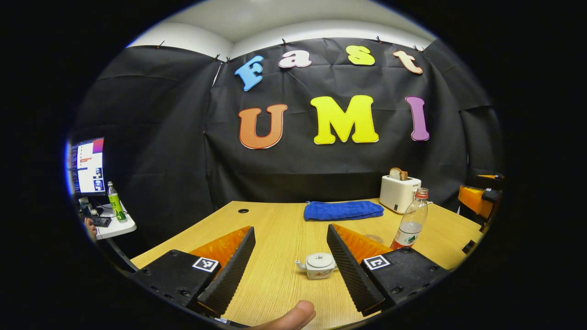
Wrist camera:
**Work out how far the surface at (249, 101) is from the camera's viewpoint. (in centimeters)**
81.8 centimeters.

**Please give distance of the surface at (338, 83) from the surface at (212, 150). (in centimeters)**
89.1 centimeters.

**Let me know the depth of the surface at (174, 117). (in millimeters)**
612 millimeters.

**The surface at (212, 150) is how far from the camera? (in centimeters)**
82.8 centimeters.

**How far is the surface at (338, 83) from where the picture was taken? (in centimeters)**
67.5 centimeters.

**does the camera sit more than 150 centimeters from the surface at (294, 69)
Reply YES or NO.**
NO.

